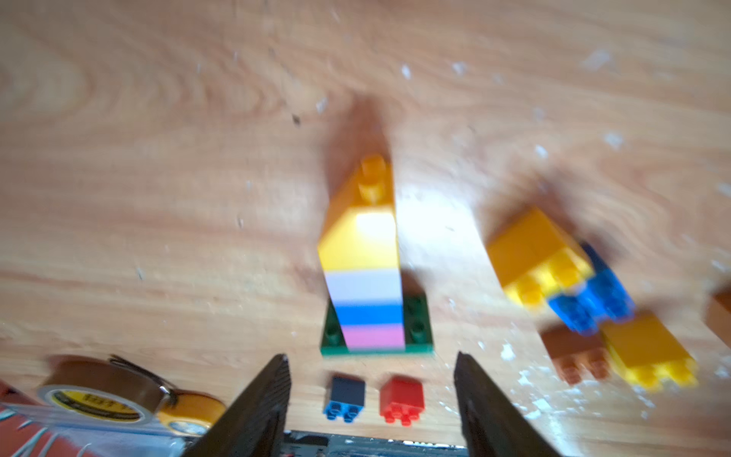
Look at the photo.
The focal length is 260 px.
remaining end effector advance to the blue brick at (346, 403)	6.9 cm
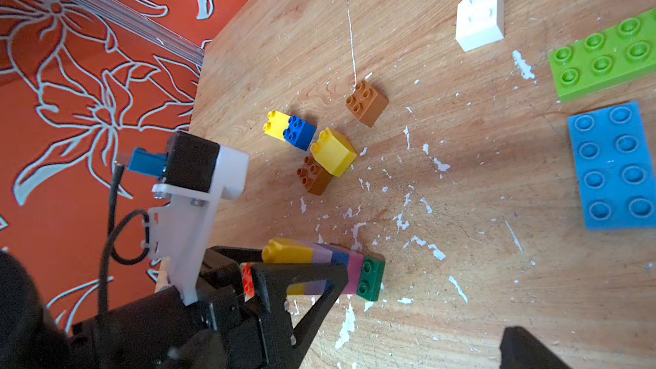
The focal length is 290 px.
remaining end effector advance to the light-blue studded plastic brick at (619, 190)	7.6 cm
